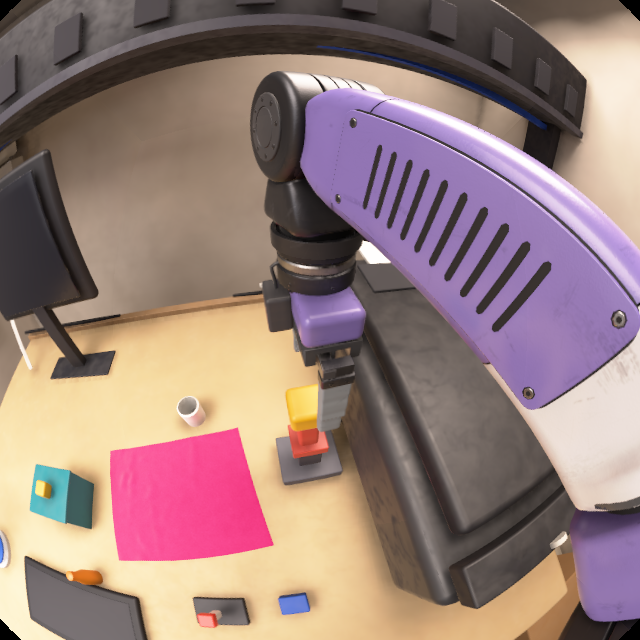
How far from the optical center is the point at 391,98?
0.068 metres

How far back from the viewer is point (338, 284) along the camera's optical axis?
19.1 centimetres

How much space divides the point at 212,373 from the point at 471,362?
1.998 ft

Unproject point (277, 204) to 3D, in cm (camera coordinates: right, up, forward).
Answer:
(-2.7, 7.4, 15.6)

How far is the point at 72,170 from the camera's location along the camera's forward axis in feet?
2.444

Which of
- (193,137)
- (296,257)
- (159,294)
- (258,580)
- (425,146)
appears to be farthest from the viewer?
(159,294)

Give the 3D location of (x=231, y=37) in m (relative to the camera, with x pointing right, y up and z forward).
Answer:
(-0.206, 0.657, 0.332)

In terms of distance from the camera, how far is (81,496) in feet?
1.037

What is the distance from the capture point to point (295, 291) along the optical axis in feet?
0.635

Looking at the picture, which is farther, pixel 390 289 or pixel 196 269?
pixel 196 269

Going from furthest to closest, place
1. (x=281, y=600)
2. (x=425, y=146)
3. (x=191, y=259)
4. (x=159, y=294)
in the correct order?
1. (x=159, y=294)
2. (x=191, y=259)
3. (x=281, y=600)
4. (x=425, y=146)

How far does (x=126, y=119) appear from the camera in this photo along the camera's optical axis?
0.712 metres

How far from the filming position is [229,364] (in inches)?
26.93

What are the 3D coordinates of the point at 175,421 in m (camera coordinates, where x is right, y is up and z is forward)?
(-0.352, -0.247, 0.544)

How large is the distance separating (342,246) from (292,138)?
0.253 ft

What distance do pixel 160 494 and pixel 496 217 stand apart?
0.660 metres

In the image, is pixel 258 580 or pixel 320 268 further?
pixel 258 580

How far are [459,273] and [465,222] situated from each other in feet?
0.050

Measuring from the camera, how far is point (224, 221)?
3.995ft

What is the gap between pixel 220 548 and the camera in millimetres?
346

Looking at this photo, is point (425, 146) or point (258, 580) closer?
point (425, 146)

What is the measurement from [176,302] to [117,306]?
0.433 m

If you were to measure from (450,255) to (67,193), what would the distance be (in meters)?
1.668
